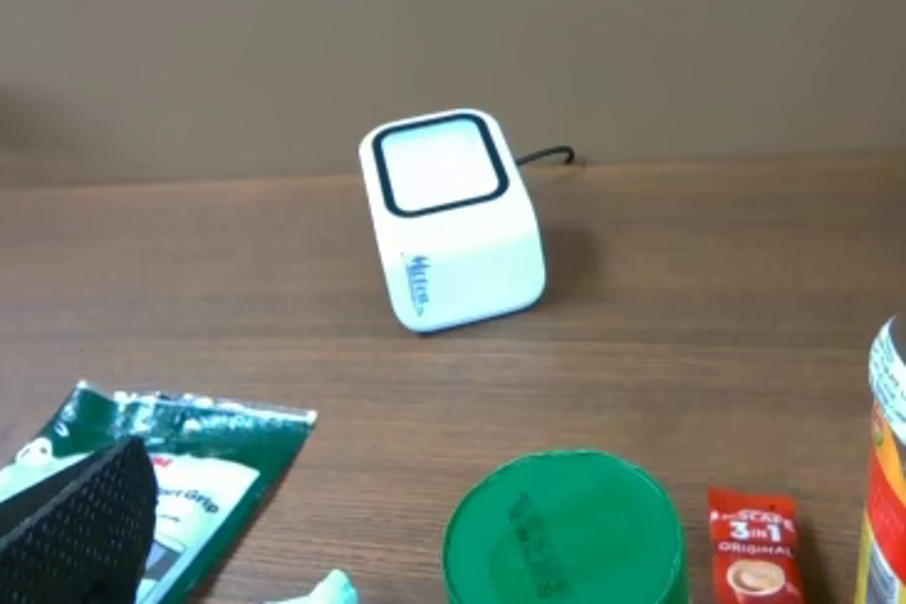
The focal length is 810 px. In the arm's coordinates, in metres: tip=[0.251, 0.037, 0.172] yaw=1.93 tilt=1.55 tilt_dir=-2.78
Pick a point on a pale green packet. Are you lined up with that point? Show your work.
Pale green packet: at (221, 444)
Where the gripper would land if lowered straight down: below the picture
Error right in the picture ≈ -0.175 m
Error up in the picture ≈ 0.222 m
Picture right, in the arm's axes = (cos(yaw), sin(yaw)) = (cos(1.93), sin(1.93)) = (-0.352, 0.936)
Picture up, in the arm's axes = (-sin(yaw), cos(yaw)) = (-0.936, -0.352)
Move = error right × picture right + error up × picture up = -0.175 × (-0.352, 0.936) + 0.222 × (-0.936, -0.352) = (-0.146, -0.242) m
Target = tip + move = (0.251, 0.037) + (-0.146, -0.242) = (0.105, -0.205) m
Length of the move = √((-0.146)² + (-0.242)²) = 0.283 m
Lined up (within 0.02 m)? 0.283 ≥ 0.02, so no
